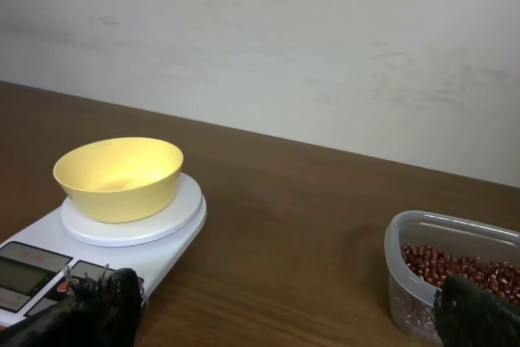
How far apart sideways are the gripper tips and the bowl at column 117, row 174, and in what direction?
Left by 8.3 inches.
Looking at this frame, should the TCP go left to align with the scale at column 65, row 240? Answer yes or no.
Yes.
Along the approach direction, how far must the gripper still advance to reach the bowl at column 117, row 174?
10.3 inches.
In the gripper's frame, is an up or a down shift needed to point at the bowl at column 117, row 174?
Down.
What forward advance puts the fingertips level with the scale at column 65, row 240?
6.8 inches.
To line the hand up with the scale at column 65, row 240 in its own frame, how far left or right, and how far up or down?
Left by 8.7 inches, then down by 4.4 inches.
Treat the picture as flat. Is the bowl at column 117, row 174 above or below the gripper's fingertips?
Above.
